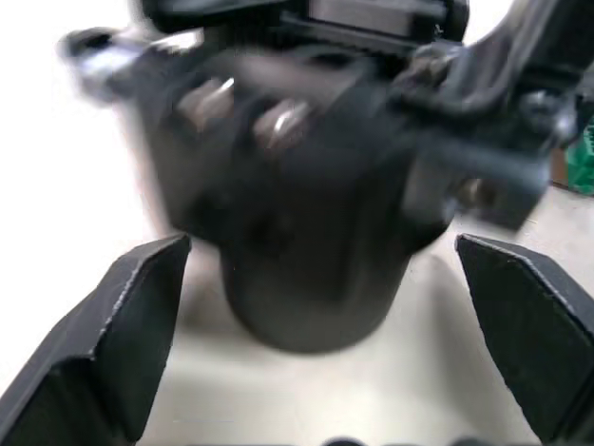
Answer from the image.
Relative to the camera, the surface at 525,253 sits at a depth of 76 mm.
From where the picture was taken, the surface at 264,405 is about 82 mm away.
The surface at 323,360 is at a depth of 90 mm.
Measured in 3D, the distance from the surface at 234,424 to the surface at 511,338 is 60 mm.
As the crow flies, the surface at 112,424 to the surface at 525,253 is 84 mm.
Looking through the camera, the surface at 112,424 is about 63 mm away.
